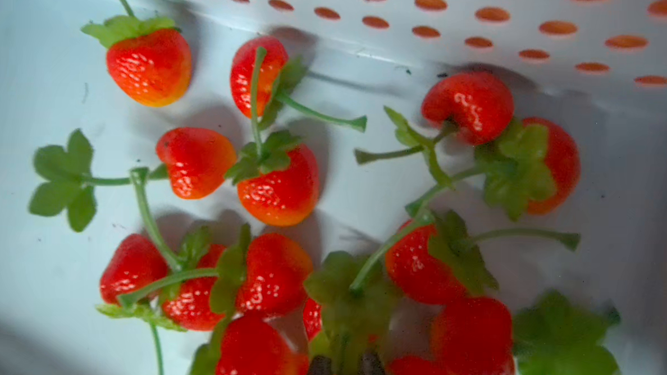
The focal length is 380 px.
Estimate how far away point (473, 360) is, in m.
0.105
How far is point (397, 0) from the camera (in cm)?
9.5
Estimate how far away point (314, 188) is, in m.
0.124
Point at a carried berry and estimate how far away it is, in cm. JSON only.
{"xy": [257, 360], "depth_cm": 11.3}
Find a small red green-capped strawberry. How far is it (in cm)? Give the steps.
Pixel: (197, 155)
Opposite edges: (185, 128), (213, 191)
Apparent size = √((213 − 185)² + (191 − 128)²) = 69 px
Physical size ≈ 2.3 cm
Distance = focal length × physical size ÷ apparent size = 380 × 2.3 ÷ 69 = 12.7 cm
